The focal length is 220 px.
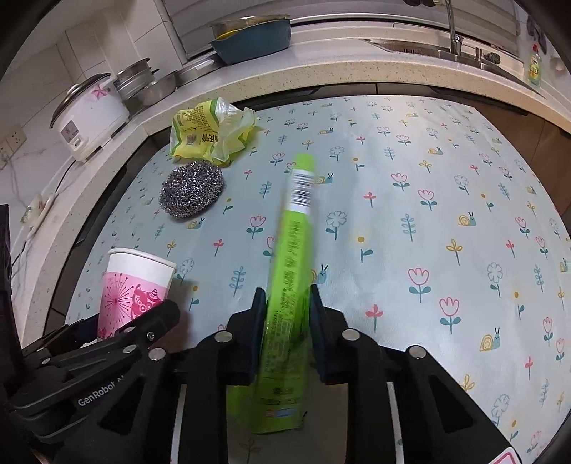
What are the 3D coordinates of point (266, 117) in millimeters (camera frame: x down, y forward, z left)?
(-206, 329, 35)

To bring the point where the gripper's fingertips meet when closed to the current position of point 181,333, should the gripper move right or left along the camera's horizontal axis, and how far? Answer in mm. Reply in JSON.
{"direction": "left", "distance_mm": 83}

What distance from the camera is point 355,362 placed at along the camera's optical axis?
6.5cm

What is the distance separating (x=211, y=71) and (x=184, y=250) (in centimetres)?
70.1

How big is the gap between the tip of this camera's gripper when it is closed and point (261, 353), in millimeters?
44

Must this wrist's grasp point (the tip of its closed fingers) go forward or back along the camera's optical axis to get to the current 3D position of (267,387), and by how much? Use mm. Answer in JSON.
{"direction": "back", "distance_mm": 46}

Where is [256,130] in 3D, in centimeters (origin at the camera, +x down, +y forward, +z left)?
(-16.7, 30.6, 4.6)

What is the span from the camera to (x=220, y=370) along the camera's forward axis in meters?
0.06

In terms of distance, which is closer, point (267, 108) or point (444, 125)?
point (444, 125)

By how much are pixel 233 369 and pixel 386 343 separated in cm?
9.0

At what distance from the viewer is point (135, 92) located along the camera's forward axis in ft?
1.73

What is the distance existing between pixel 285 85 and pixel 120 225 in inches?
14.04

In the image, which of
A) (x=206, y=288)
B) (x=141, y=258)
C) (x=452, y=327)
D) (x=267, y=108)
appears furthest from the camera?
(x=267, y=108)

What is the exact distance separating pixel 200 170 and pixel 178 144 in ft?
0.52

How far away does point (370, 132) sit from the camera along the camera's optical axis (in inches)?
9.12

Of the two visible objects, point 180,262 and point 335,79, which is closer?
point 180,262

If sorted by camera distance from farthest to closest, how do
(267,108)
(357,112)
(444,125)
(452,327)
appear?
(267,108) → (357,112) → (444,125) → (452,327)

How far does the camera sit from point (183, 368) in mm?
66

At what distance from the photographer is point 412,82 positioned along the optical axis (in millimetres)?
263

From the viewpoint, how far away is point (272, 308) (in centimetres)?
10.2

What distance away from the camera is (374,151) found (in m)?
0.21

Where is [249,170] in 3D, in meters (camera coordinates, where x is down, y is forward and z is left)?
(-0.080, 0.243, 0.043)

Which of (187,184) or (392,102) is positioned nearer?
(187,184)

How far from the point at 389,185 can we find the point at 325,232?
2.99 inches

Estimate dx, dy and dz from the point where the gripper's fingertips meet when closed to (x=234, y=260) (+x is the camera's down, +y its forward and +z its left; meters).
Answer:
(-0.020, 0.045, 0.043)

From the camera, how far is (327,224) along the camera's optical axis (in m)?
0.17

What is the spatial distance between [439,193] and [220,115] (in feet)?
0.77
